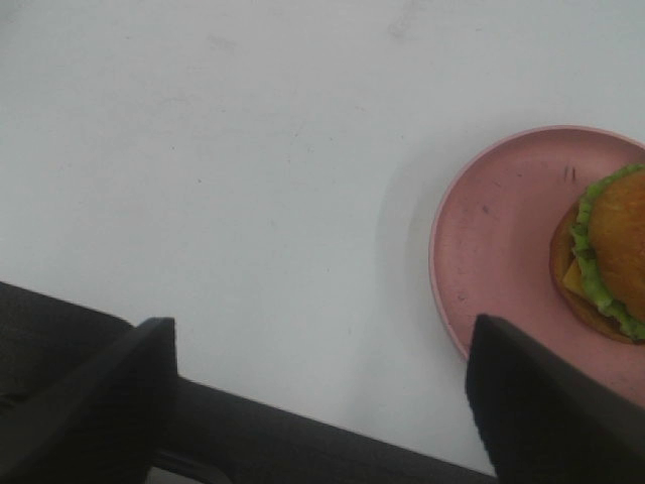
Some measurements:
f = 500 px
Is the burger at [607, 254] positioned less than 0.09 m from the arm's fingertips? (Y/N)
N

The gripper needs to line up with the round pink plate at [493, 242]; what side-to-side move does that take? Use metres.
My estimate is 0.121 m right.

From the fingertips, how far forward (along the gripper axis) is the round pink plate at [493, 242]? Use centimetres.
Something like 21.3 cm.

